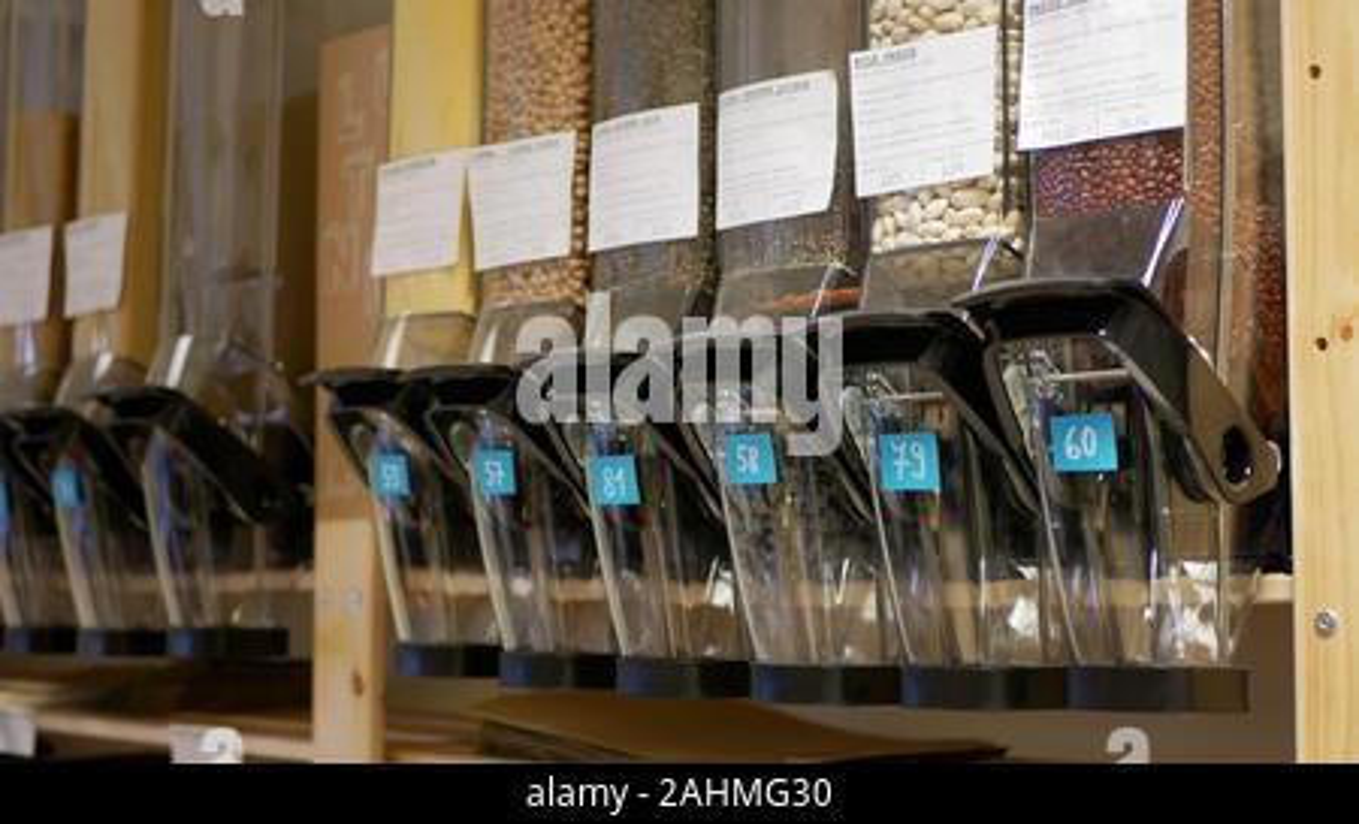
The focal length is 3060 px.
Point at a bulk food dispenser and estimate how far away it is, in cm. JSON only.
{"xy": [792, 517], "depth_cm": 212.1}
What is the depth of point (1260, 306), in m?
2.006
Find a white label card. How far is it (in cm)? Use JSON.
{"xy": [925, 113], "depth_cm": 203.3}
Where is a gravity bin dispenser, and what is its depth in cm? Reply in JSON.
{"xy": [1130, 490], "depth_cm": 195.7}
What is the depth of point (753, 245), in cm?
214.4
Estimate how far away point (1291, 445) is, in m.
1.951
